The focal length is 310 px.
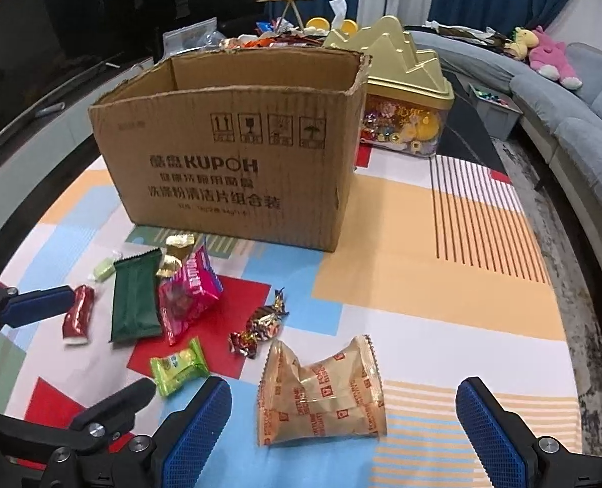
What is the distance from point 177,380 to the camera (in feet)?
0.630

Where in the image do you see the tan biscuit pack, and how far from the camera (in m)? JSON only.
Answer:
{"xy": [322, 400], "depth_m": 0.158}

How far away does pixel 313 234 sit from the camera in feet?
0.879

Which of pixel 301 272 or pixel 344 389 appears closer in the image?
pixel 344 389

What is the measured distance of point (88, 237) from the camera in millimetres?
319

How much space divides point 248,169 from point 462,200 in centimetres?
26.3

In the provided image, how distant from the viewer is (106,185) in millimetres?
396

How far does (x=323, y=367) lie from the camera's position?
16.9 cm

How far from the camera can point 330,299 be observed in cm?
24.8

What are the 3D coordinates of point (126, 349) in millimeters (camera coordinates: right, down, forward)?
(-149, 80, 219)

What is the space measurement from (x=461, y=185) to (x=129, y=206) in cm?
40.3

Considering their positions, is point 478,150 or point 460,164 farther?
point 478,150

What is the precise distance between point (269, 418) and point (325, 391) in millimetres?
40

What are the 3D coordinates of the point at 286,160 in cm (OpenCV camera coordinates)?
(-1.2, -6.0, 21.7)

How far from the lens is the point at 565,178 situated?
2.765 feet

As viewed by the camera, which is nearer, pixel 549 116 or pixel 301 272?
pixel 301 272

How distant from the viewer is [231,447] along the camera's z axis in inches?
6.64

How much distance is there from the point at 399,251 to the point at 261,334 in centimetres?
15.2
